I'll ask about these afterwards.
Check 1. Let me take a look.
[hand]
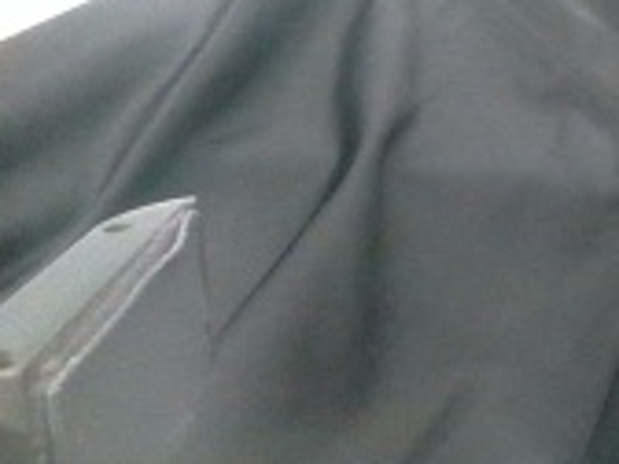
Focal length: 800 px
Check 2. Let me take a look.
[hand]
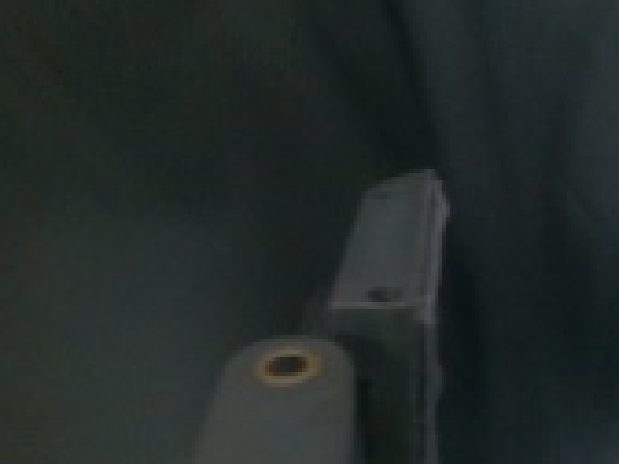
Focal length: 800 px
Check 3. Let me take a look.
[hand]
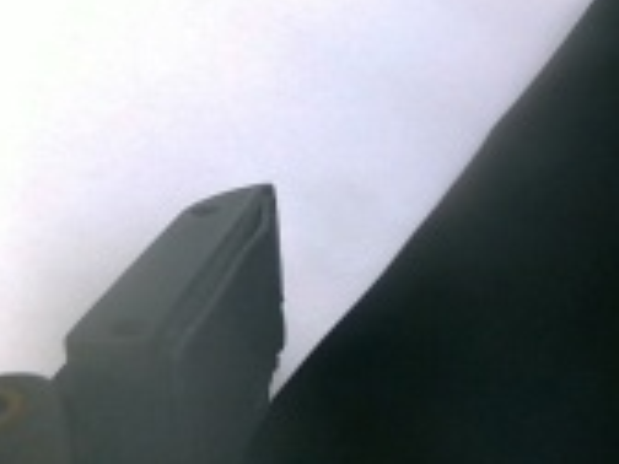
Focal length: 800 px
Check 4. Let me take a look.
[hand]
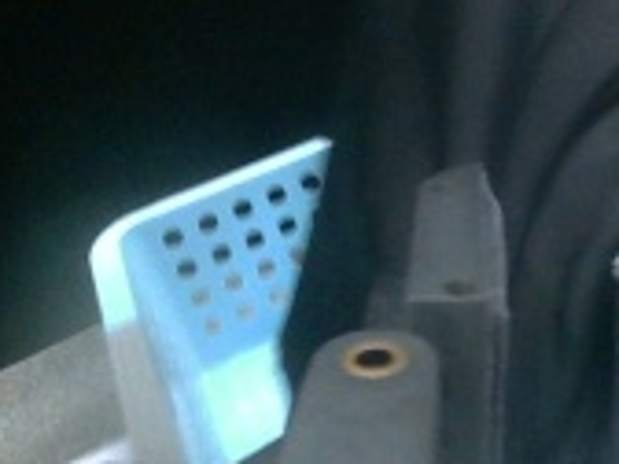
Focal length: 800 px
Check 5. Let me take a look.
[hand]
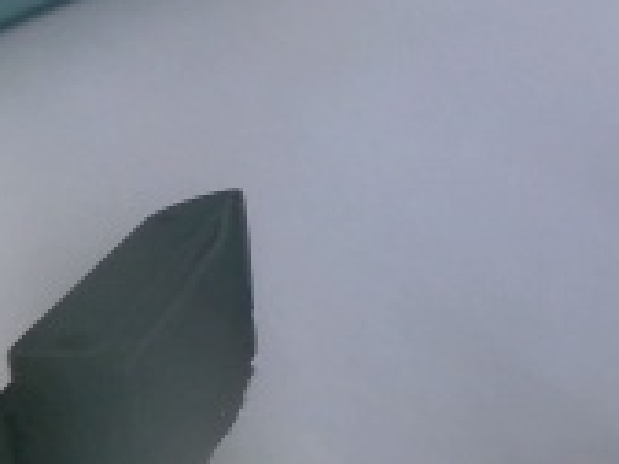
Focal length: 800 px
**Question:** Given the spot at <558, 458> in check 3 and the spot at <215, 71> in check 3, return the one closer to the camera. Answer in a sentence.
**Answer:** Between the spot at <558, 458> in check 3 and the spot at <215, 71> in check 3, the one that comes first in depth is the spot at <558, 458> in check 3.

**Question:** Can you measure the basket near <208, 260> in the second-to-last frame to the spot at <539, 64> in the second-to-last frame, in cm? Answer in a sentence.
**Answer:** The actual distance between the basket near <208, 260> in the second-to-last frame and the spot at <539, 64> in the second-to-last frame is close to 25.9 cm.

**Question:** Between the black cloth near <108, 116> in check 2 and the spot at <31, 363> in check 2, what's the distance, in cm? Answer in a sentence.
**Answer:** The actual distance between the black cloth near <108, 116> in check 2 and the spot at <31, 363> in check 2 is close to 5.2 cm.

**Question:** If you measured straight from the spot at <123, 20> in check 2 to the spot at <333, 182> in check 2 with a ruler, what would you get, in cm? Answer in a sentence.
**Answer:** Going straight from the spot at <123, 20> in check 2 to the spot at <333, 182> in check 2 covers 5.8 cm.

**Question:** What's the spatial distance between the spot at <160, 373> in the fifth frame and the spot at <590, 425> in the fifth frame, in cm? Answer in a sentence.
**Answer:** The straight-line distance between the spot at <160, 373> in the fifth frame and the spot at <590, 425> in the fifth frame is 12.3 cm.

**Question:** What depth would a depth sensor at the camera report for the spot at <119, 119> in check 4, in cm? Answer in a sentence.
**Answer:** Relative to the camera, the spot at <119, 119> in check 4 sits at a depth of 44.4 cm.

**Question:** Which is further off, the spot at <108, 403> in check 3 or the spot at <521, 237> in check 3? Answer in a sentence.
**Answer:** Between the spot at <108, 403> in check 3 and the spot at <521, 237> in check 3, the one lying at greater depth is the spot at <521, 237> in check 3.

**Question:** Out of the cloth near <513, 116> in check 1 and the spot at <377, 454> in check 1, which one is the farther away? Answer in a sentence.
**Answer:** Between the cloth near <513, 116> in check 1 and the spot at <377, 454> in check 1, the more distant from the lens is the cloth near <513, 116> in check 1.

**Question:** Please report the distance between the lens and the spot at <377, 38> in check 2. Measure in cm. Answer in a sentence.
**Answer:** The scene depth at the spot at <377, 38> in check 2 is 17.0 cm.

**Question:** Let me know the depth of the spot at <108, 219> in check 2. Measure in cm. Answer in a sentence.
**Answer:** From the lens, the spot at <108, 219> in check 2 is about 17.1 cm away.

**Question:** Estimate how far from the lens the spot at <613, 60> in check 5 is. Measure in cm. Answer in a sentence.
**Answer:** The spot at <613, 60> in check 5 sits 24.0 cm from the camera.

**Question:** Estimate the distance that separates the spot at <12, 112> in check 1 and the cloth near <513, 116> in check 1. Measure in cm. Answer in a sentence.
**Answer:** A string stretched from the spot at <12, 112> in check 1 to the cloth near <513, 116> in check 1 would measure 13.7 cm.

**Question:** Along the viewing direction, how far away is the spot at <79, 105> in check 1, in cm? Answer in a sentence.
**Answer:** The range from the camera to the spot at <79, 105> in check 1 is 23.5 cm.

